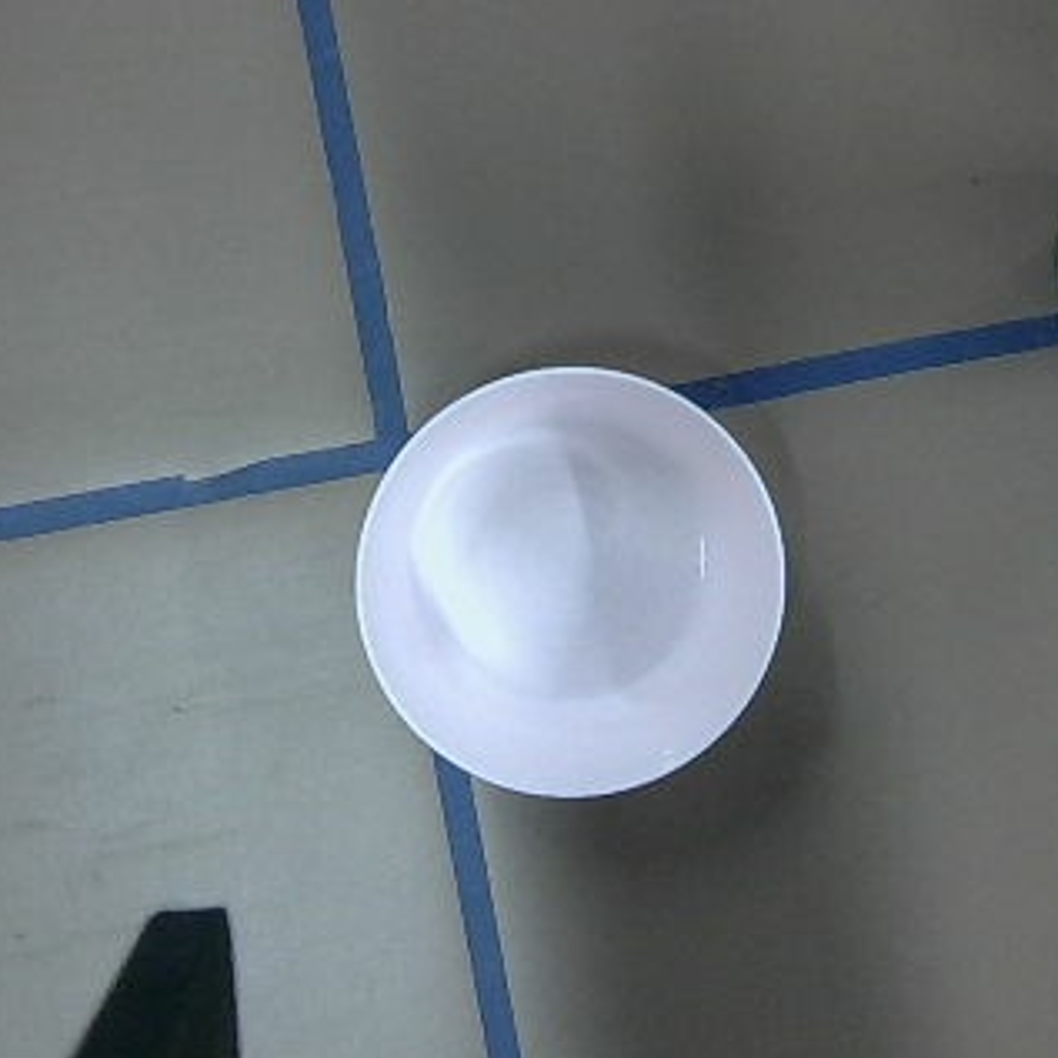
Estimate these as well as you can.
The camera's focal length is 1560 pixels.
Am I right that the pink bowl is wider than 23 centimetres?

No.

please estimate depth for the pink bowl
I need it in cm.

Approximately 47.2 centimetres.

